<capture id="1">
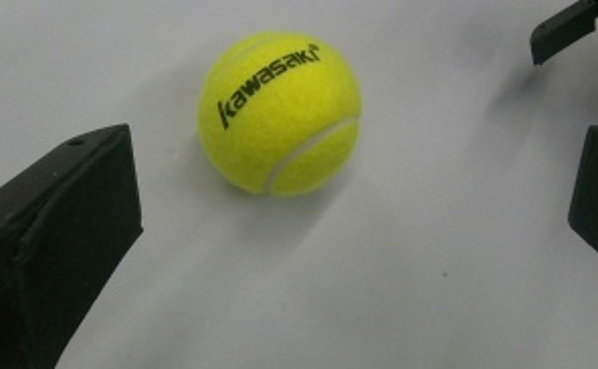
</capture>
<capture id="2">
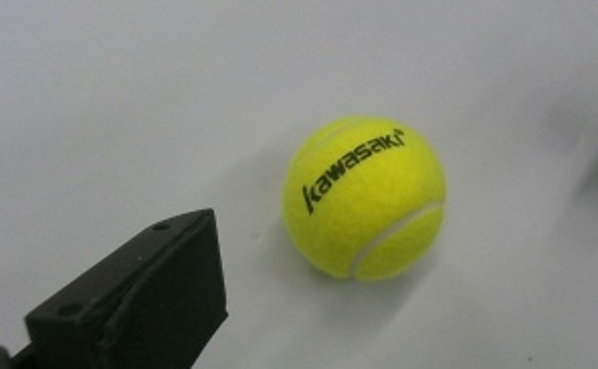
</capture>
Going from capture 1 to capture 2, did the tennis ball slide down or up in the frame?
down
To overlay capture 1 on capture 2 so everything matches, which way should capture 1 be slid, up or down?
down
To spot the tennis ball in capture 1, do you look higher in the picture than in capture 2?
yes
